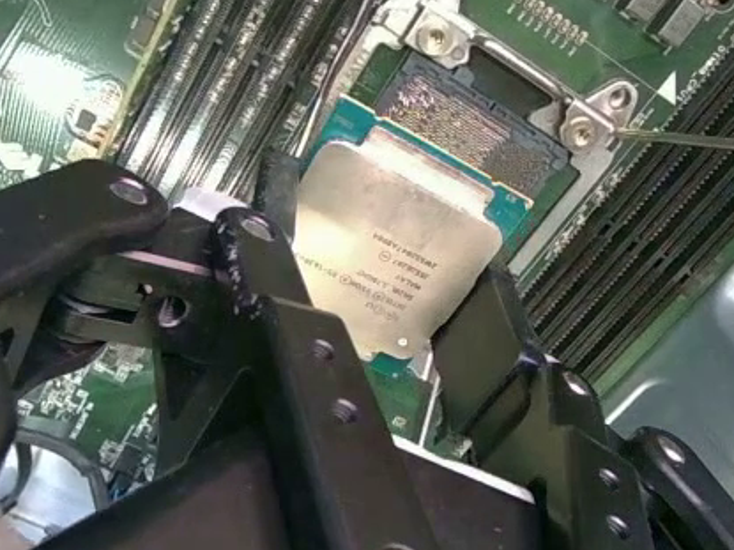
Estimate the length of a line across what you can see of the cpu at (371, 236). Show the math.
True size ≈ 4.1 cm
Endpoints: (300, 196), (470, 291)
Apparent size = √((470 − 300)² + (291 − 196)²) = 195 px
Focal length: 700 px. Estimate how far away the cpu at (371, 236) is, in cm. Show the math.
Depth = focal length × true size / apparent size = 700 × 4.1 / 195 = 14.7 cm
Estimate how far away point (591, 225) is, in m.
0.199
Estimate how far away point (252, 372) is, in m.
0.086
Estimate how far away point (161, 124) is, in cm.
18.4
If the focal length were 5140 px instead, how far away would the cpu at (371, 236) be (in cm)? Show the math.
Depth = focal length × true size / apparent size = 5140 × 4.1 / 195 = 108.1 cm
